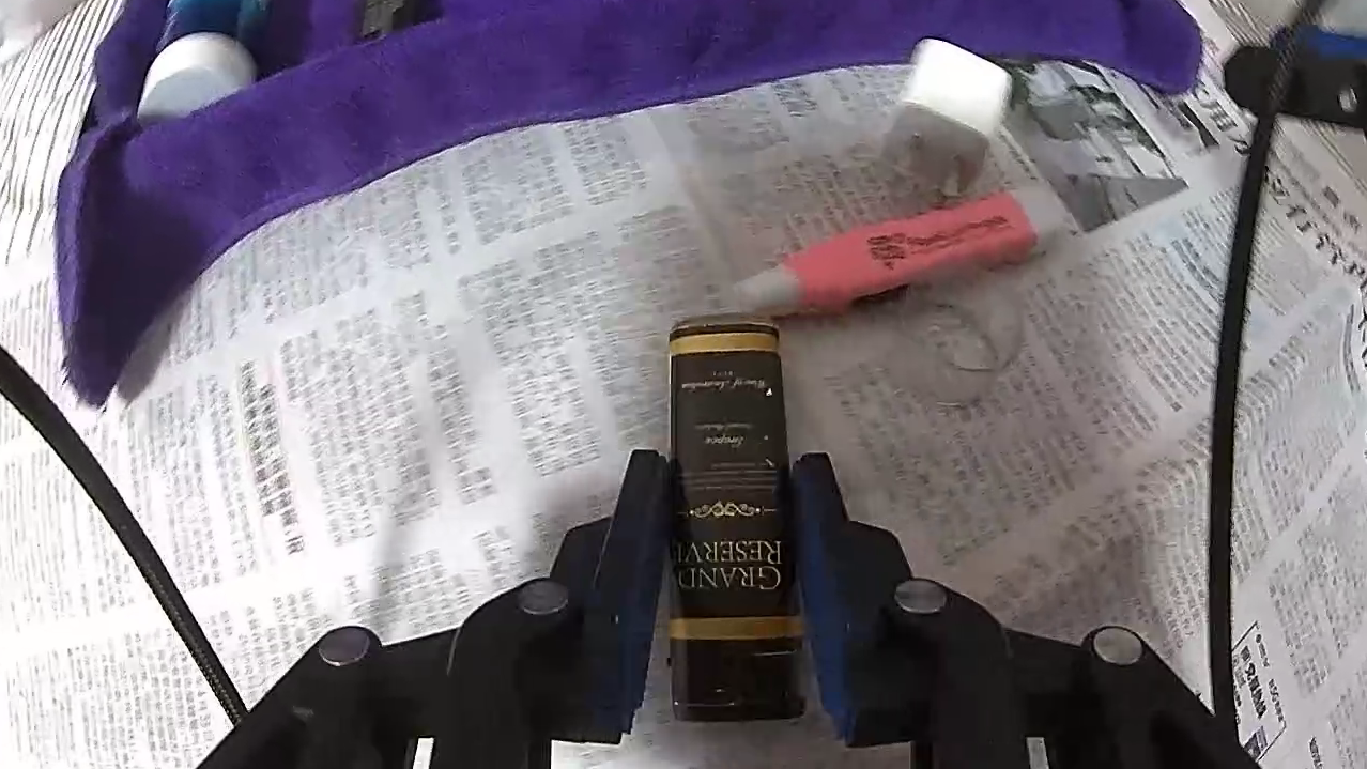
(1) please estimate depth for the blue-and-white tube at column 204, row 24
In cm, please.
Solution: 13.2
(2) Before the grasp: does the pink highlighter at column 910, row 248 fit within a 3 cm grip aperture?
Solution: Yes.
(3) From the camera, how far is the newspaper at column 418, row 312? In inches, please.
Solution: 5.6
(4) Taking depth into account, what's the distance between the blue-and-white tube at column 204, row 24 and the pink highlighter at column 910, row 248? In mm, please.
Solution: 206
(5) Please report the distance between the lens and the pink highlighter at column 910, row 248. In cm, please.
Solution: 14.7
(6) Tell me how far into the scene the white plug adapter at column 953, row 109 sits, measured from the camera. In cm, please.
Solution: 15.2
